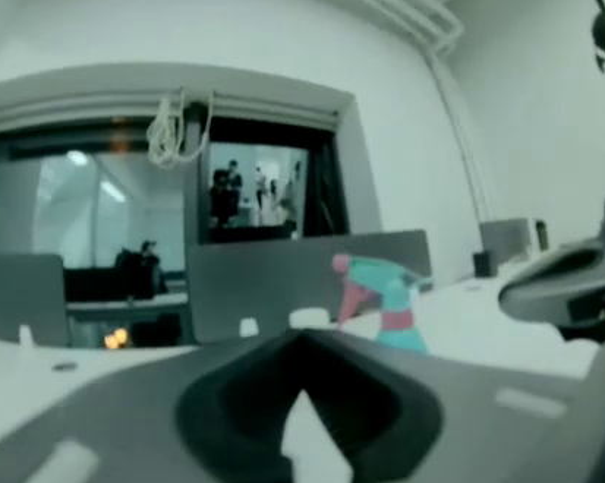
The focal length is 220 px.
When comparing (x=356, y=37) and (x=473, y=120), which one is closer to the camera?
(x=356, y=37)

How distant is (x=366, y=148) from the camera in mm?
979

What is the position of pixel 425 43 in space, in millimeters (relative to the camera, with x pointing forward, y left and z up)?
(1411, -1152, 1802)

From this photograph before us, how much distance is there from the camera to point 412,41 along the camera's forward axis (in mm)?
1479

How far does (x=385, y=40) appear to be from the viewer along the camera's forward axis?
1.29 metres

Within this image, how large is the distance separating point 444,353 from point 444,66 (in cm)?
241.9

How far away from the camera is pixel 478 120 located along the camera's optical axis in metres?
1.45

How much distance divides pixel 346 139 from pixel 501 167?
55.19 inches

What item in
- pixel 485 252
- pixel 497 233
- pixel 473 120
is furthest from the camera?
pixel 473 120

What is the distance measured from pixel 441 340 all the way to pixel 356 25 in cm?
195.5

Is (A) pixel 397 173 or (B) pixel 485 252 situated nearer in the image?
(B) pixel 485 252

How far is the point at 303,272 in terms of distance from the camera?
596 mm

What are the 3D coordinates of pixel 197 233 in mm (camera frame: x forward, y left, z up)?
(861, 437, 29)

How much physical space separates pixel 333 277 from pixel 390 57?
1.68 m

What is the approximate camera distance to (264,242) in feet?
1.86

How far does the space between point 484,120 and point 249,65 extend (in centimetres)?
191.8

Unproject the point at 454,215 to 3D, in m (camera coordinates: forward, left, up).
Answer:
(1.234, -0.966, 0.148)

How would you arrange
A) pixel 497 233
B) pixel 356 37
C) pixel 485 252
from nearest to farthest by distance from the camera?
pixel 485 252 < pixel 497 233 < pixel 356 37

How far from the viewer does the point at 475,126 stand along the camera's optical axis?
58.59 inches

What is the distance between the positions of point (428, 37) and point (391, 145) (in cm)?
154.2

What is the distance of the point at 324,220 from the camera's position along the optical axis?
4.284ft

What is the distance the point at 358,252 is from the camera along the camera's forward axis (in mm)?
659

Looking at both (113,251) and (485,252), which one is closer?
(485,252)
